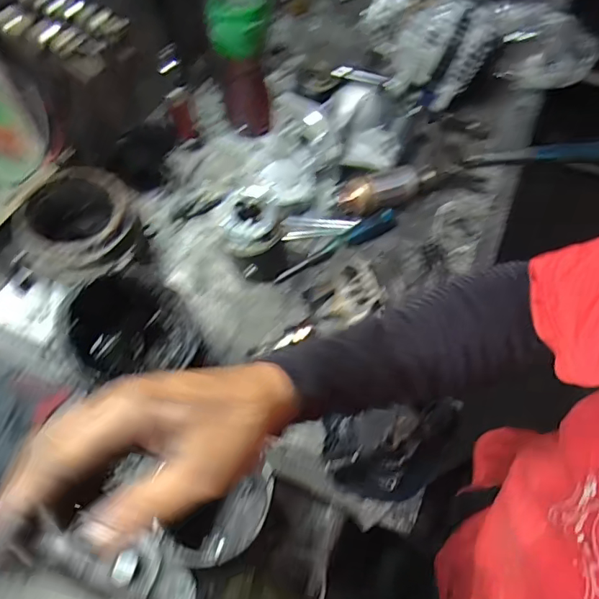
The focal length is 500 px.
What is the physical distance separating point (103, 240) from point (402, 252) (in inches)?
15.39

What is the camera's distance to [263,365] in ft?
0.967

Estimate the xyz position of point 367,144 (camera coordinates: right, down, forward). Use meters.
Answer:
(0.100, -0.227, 0.735)

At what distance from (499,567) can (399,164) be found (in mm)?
529

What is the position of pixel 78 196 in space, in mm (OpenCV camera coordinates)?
(-270, -125, 625)

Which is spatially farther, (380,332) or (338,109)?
(338,109)

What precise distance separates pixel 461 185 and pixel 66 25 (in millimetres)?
541

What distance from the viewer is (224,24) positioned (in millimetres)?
643

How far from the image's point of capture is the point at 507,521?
1.375 feet

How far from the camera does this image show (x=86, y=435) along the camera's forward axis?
0.241m

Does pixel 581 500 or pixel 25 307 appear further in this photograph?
pixel 25 307

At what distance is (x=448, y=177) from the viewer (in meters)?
0.742

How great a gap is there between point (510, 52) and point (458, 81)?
11.9cm

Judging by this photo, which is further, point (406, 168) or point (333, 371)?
point (406, 168)

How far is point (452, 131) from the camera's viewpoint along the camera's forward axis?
0.804 m

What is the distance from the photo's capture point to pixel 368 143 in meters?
0.735

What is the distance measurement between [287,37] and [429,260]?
567 mm

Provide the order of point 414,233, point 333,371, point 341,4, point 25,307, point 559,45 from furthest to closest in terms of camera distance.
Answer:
point 341,4 → point 559,45 → point 414,233 → point 25,307 → point 333,371

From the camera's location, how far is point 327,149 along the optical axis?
743mm

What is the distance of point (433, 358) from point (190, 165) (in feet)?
1.904

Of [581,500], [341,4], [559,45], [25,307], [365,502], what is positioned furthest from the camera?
[341,4]

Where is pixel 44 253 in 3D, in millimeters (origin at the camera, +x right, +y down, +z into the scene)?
(-279, -51, 560)

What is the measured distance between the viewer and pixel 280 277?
67.4 centimetres
